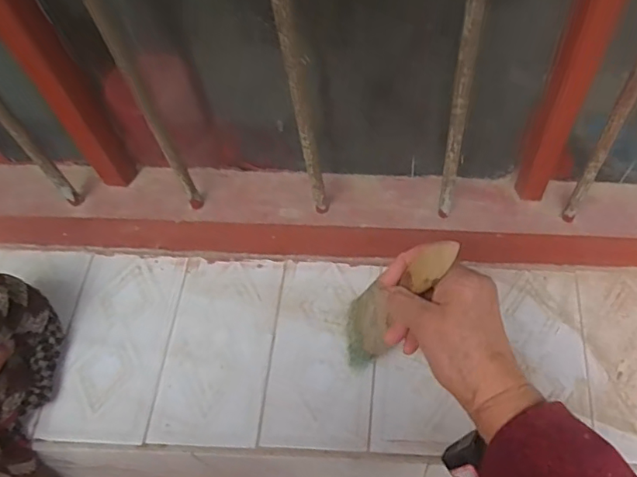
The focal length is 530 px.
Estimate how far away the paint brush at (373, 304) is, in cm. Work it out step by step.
Edge pixels: (449, 240), (352, 367)
Physical size across the view ≈ 12.5 cm
Size in pixels = √((449 - 352)² + (367 - 240)²) = 160 px
Distance = focal length × physical size / size in pixels = 530 × 12.5 / 160 = 41.4 cm
